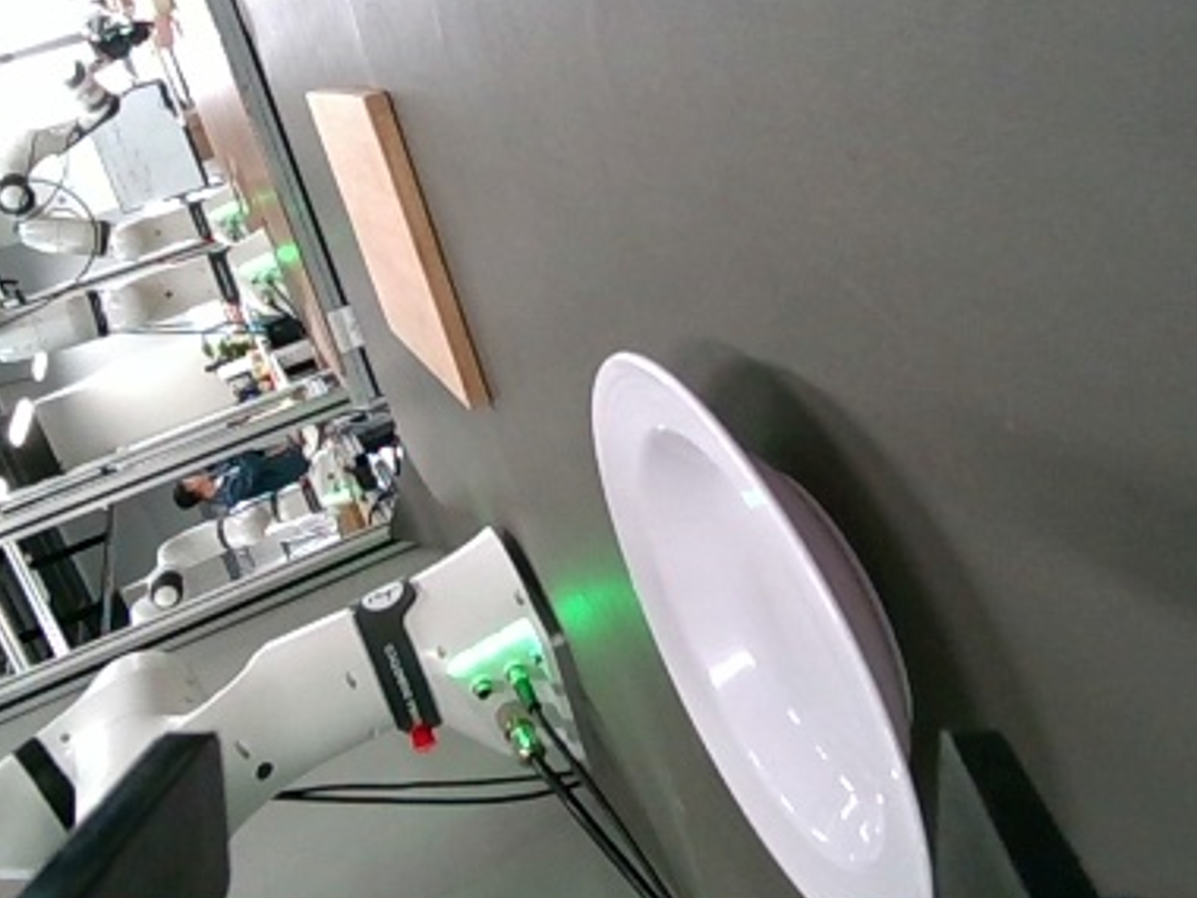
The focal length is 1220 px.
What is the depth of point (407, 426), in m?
1.501
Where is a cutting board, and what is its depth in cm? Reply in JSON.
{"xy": [354, 118], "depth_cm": 89.6}
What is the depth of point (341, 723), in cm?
99.5
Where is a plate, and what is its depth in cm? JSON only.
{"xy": [773, 638], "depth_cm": 46.1}
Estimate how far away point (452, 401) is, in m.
1.076
